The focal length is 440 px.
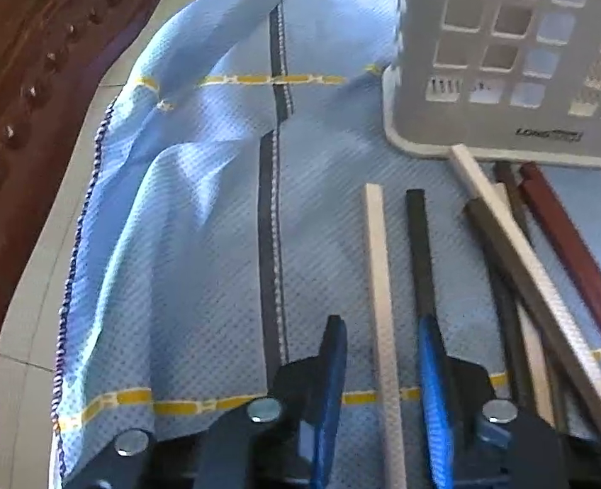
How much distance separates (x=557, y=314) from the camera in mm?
129

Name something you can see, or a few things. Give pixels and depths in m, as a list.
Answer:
- blue cloth (200,218): 0.162 m
- black chopstick (421,247): 0.153 m
- white chopstick (388,332): 0.138 m

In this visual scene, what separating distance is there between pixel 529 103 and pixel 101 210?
171 mm

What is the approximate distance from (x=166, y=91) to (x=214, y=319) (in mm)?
113

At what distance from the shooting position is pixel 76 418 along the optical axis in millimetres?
108

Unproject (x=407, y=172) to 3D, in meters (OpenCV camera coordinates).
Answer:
(0.043, -0.029, 0.171)

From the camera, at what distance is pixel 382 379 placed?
0.431 feet

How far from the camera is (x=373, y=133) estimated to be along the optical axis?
0.181m

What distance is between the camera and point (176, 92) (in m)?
0.194

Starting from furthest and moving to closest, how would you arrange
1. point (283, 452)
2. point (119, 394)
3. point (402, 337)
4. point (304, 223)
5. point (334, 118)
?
point (334, 118) → point (304, 223) → point (402, 337) → point (119, 394) → point (283, 452)

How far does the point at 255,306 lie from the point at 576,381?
0.366 feet

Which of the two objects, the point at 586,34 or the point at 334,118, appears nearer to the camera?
the point at 586,34

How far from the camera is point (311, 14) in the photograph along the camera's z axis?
222 millimetres

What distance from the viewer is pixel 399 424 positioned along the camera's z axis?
12.4 cm

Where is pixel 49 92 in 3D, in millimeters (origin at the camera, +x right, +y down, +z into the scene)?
(-73, -40, 103)

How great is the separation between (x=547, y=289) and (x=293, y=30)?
0.588ft

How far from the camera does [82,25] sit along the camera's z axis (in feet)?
0.370

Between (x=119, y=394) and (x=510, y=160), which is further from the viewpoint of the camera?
(x=510, y=160)
